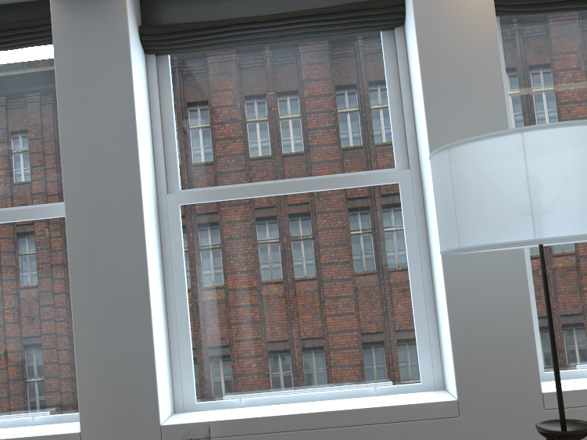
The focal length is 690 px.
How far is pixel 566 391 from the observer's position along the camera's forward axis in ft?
10.8

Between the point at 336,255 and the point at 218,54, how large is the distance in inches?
51.2

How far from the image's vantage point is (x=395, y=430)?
3308mm

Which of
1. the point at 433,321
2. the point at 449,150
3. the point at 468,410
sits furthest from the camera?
the point at 433,321

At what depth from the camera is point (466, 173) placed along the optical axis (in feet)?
7.51

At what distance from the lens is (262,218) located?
147 inches

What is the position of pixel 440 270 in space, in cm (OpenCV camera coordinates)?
(72, 25, 342)

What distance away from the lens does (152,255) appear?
3.52 meters

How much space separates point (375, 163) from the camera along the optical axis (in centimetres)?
379

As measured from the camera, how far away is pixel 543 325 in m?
3.65

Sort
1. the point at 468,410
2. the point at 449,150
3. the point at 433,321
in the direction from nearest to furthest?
1. the point at 449,150
2. the point at 468,410
3. the point at 433,321

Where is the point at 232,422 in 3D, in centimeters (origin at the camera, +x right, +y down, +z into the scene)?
(-29, 98, 334)

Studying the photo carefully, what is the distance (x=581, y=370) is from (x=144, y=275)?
7.52ft

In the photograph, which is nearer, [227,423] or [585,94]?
[227,423]

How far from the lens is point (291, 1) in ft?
12.4

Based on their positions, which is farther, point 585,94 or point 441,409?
point 585,94

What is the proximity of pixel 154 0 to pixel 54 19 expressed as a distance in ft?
1.87

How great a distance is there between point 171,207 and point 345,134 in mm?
1029

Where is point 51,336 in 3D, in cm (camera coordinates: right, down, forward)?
(-131, 63, 374)

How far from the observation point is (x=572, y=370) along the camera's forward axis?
362cm

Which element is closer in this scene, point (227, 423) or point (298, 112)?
point (227, 423)

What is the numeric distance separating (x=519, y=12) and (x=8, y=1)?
2.79 m

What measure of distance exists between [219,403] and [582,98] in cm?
255
